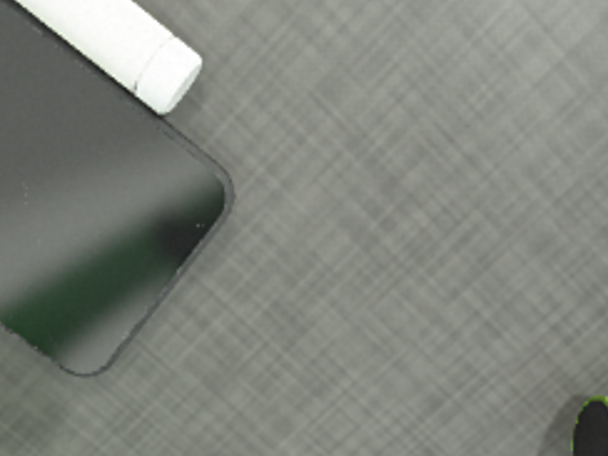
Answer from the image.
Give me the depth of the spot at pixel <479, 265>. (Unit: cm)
approximately 20.4 centimetres

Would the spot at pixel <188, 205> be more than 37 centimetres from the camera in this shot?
no

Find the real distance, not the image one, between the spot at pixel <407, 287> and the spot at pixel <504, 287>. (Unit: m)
approximately 0.029 metres

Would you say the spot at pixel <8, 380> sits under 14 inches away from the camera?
yes

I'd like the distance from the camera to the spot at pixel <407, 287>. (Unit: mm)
approximately 205 millimetres

